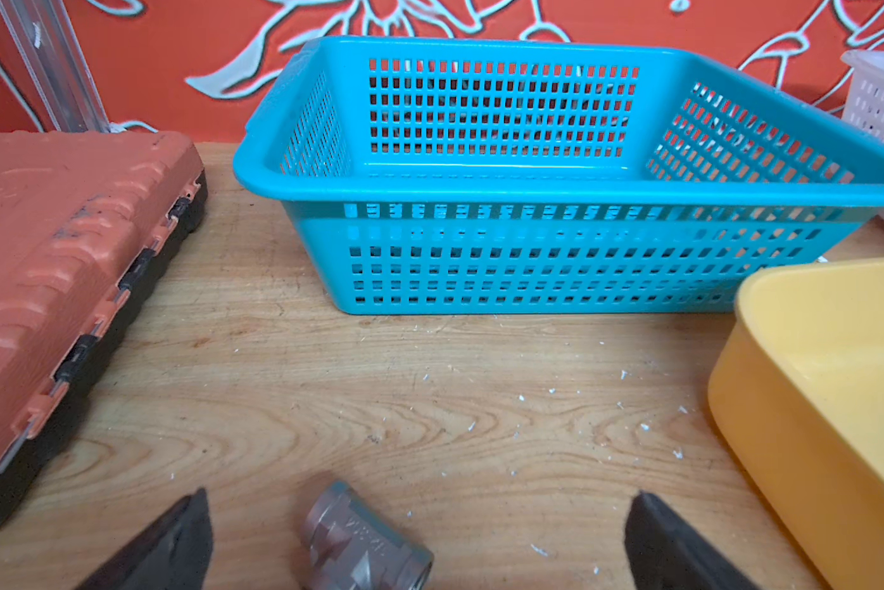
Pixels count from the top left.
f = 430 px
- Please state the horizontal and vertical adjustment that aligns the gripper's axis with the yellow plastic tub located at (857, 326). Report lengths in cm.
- Go 24.4cm to the right and 4.4cm down.
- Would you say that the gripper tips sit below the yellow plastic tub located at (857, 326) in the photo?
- Yes.
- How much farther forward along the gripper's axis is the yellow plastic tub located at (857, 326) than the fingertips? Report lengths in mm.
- Approx. 136mm.
